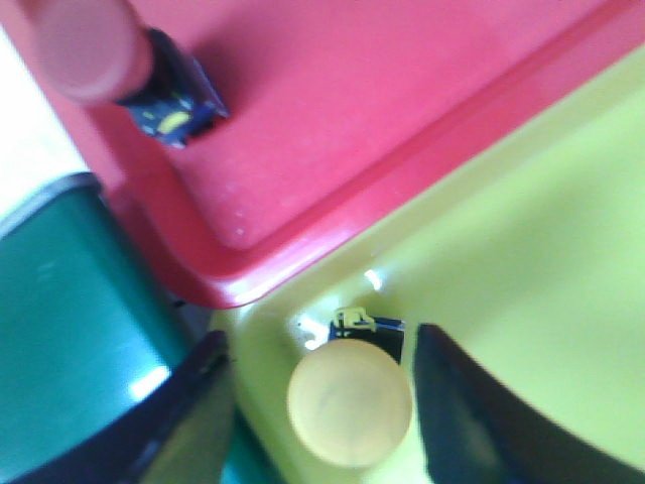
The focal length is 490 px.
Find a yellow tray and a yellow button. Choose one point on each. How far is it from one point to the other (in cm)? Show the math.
Yellow tray: at (524, 262), depth ≈ 21.0 cm
Yellow button: at (349, 401), depth ≈ 15.0 cm
Difference in the image plane ≈ 8.6 cm
Depth difference = 21.0 - 15.0 = 6.0 cm
Total distance = √(difference in the image plane² + depth difference²) = √(8.6² + 6.0²) = 10.5 cm
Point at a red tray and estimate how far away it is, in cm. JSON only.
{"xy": [403, 111], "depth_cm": 21.8}
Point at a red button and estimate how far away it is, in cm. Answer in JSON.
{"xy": [86, 45], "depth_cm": 16.0}
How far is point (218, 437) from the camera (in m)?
0.092
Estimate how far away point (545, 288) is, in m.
0.209
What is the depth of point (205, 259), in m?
0.210
